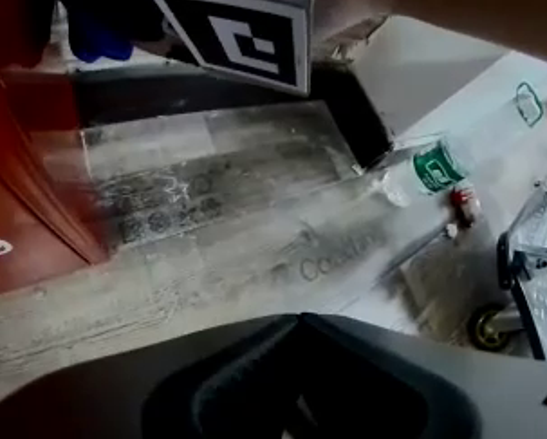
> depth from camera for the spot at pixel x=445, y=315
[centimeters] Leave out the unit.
51.8
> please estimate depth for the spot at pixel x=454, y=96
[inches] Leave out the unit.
14.2
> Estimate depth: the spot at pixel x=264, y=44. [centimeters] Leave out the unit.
9.1
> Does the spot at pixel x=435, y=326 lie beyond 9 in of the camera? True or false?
True
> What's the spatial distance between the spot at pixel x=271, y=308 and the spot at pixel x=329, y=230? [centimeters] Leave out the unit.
17.0
